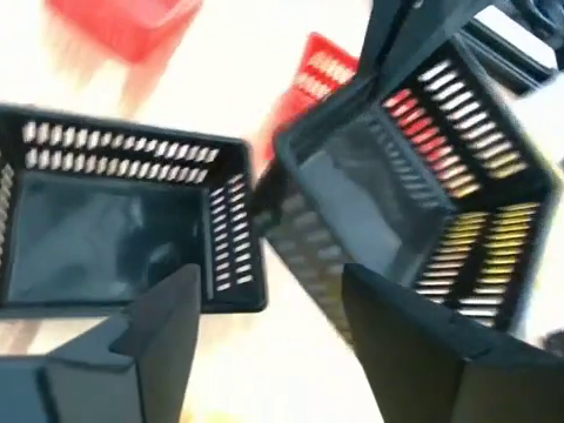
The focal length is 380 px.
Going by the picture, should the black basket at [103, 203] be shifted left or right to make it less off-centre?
right
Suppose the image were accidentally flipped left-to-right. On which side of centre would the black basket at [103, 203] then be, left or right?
right
